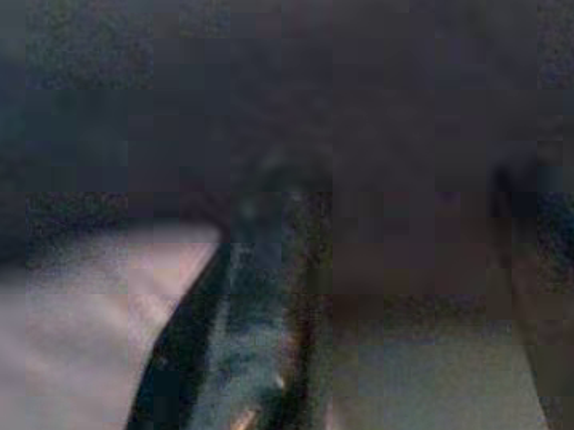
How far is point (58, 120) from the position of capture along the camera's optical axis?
237mm

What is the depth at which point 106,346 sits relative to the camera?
0.252 metres

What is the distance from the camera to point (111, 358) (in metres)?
0.251

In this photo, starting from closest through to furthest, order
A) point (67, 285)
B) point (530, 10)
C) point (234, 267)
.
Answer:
point (234, 267) → point (530, 10) → point (67, 285)

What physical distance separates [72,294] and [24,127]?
70 millimetres

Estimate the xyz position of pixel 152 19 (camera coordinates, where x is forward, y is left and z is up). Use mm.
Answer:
(216, 45, 66)

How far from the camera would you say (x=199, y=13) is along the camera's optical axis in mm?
214

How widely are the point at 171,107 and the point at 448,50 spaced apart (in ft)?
0.328

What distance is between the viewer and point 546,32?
0.215 metres

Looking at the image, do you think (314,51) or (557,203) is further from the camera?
(314,51)

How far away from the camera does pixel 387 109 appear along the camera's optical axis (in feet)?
0.752

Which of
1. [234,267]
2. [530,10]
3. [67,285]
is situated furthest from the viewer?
[67,285]

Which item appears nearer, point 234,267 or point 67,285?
point 234,267

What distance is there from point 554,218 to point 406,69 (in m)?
0.158

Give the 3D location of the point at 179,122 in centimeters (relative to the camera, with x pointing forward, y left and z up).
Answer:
(23.5, 3.8, 3.4)

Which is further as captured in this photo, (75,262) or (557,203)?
(75,262)

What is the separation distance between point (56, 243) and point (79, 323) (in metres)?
0.044

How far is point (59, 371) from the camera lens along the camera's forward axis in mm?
257

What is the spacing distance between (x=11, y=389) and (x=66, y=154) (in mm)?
94

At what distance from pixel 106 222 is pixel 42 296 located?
0.038 meters

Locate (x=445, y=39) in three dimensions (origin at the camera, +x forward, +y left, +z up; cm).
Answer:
(21.6, -5.5, 6.1)

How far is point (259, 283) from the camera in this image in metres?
0.066

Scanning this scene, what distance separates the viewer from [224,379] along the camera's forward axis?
0.193 ft
